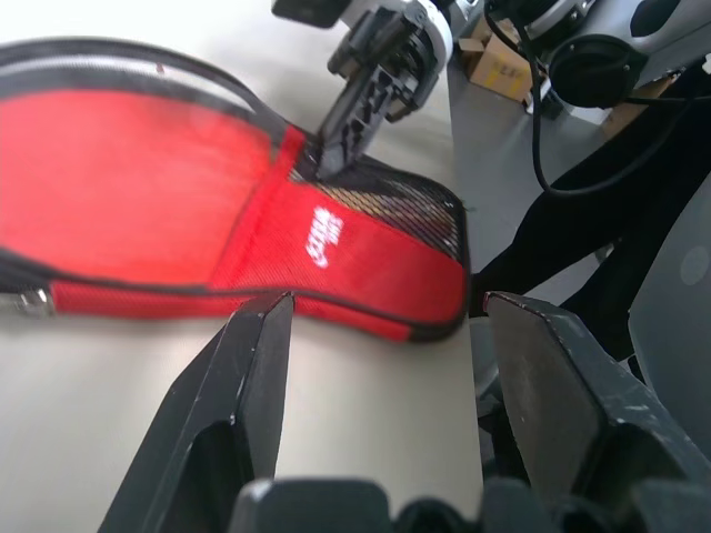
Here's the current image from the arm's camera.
> Range to point (241,323), in millimetres? A rough figure will do.
78 mm
> Give me the depth of point (349,322). (Unit: millimetres) A rough figure will do.
196 mm
> Depth estimate for point (470,474), please. (Unit: millimetres) A rough figure will do.
172 mm
> Find the distance between point (553,395) and the camera. (Unit: millimetres) A rough figure will do.
73 mm
> is point (178,424) closer than 20 mm to the camera
Nope
> Say the depth of point (360,263). (Unit: millimetres) A rough figure will do.
216 mm
> From where this photo was taken, how far away is point (122,191), in millimetres? A rough figure will do.
196 mm
> Taking depth into account, what's the distance between point (122,191) and point (360,263), in millimetres? A rough figure will do.
113 mm
